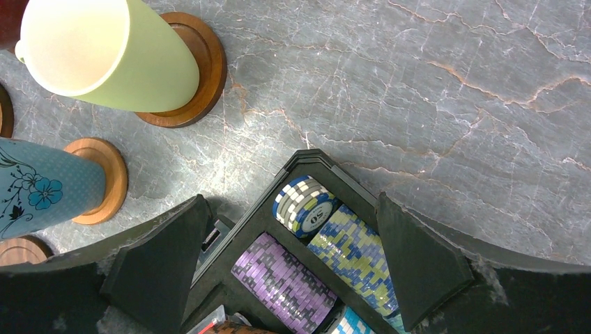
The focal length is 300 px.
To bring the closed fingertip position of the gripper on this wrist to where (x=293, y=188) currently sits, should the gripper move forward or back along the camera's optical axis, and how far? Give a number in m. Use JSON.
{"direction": "forward", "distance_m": 0.053}

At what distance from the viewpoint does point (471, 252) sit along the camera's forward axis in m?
0.078

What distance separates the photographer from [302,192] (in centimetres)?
20.2

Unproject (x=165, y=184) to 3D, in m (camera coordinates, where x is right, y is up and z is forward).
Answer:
(-0.126, -0.016, 0.295)

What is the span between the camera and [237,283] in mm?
222

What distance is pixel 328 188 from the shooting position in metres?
0.211

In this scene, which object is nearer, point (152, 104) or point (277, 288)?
point (277, 288)

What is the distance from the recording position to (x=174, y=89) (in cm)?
24.2

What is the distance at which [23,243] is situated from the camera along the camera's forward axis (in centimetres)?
32.3

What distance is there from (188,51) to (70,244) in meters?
0.243

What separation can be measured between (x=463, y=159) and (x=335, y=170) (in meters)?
0.111

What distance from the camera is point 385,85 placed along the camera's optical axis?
9.93 inches

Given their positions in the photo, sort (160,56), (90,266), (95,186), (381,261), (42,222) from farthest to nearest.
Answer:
(95,186)
(42,222)
(160,56)
(381,261)
(90,266)

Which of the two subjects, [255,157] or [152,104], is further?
[255,157]

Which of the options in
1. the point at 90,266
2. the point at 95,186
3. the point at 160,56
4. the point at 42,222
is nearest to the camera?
the point at 90,266

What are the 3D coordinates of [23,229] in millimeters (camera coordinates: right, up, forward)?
(-205, -46, 226)

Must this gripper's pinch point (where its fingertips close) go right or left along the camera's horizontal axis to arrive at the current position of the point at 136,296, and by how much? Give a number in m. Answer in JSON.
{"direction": "left", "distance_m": 0.041}

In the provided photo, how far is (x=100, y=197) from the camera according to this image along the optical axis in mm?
295

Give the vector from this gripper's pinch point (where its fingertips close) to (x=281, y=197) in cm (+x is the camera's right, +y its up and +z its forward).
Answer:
(-0.7, -0.3, 5.3)

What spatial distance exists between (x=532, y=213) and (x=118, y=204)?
0.364 m

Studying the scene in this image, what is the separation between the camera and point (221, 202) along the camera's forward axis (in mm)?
282

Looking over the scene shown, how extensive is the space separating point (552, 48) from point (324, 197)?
0.209m

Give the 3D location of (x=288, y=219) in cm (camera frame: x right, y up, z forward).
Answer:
(-0.3, -3.5, 20.4)

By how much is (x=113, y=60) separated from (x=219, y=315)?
0.683 ft

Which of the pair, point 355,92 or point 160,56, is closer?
point 160,56

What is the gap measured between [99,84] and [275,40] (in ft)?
0.499

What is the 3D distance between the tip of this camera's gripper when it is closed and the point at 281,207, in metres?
0.056
